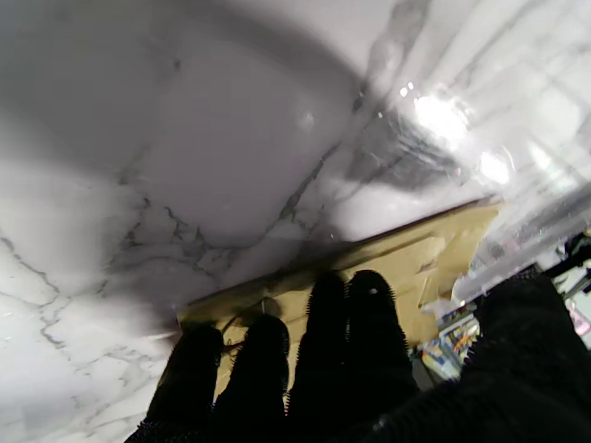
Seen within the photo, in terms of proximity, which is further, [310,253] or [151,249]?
[310,253]

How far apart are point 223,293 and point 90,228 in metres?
0.058

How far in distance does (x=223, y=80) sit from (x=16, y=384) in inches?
5.65

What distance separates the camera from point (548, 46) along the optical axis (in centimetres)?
9.9

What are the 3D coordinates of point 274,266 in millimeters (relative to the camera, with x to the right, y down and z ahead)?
(-9, 19, 139)

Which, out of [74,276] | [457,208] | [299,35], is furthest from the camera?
[457,208]

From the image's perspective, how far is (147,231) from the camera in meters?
0.090

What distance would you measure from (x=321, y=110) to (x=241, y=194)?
31 millimetres

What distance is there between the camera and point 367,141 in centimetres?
9.9

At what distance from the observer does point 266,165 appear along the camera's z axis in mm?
89

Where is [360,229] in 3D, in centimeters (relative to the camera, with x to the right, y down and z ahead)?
(2.9, 0.4, 15.2)

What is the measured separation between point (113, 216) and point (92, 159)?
1.8 centimetres

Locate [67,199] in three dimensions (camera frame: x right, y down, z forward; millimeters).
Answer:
(-48, -5, 71)

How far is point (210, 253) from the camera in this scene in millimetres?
112

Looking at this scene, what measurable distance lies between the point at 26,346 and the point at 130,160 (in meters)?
0.085

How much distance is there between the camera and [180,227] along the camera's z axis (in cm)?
9.5

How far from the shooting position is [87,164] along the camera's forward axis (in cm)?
6.6

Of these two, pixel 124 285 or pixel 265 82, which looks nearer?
pixel 265 82

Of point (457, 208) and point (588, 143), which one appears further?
point (588, 143)

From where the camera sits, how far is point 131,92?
2.30 inches

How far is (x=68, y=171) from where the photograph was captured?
6.6 centimetres

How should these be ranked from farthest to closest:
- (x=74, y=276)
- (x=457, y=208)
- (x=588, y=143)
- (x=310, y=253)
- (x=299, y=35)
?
(x=588, y=143) → (x=457, y=208) → (x=310, y=253) → (x=74, y=276) → (x=299, y=35)

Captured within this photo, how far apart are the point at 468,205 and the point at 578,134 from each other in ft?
0.238
